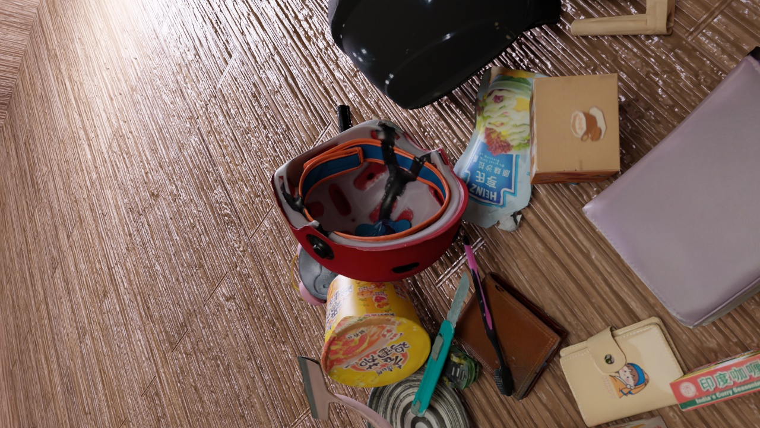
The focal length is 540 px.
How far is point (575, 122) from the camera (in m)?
0.512
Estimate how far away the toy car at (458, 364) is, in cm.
68.8
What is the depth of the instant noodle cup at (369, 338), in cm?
71.2
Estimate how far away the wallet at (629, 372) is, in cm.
55.1
